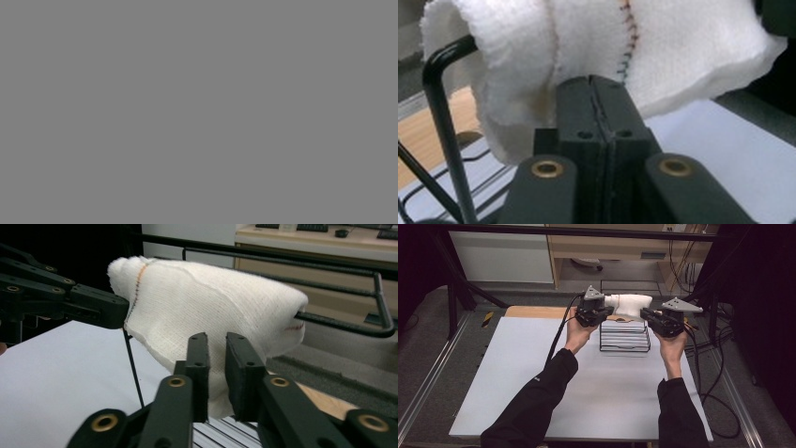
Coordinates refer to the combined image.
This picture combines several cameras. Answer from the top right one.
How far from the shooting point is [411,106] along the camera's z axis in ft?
3.939

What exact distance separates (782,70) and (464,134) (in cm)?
117.2

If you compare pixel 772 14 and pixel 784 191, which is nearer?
pixel 772 14

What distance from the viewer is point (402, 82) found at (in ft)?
4.184

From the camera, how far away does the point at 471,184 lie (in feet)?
1.146

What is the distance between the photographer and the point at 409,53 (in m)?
1.396

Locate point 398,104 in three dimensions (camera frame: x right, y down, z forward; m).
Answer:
(-0.666, -0.021, 1.190)

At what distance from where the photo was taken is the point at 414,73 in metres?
1.317

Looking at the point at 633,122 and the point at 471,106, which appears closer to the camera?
the point at 633,122

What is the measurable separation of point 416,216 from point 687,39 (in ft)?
0.941

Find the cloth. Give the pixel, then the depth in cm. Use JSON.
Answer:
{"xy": [664, 9], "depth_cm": 13.2}

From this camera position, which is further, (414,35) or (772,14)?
(414,35)

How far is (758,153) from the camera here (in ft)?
1.424

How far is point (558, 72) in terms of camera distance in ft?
0.374

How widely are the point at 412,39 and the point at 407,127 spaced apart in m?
1.225

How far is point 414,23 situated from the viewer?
60.40 inches

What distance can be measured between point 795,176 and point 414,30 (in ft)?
4.979

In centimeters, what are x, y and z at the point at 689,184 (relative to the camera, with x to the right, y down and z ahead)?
(1.5, 1.2, 6.5)
